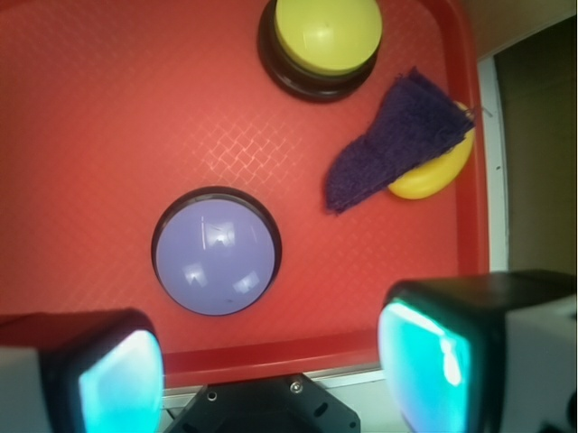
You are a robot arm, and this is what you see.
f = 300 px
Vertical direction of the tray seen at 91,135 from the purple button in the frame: up
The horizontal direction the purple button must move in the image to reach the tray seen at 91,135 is left.
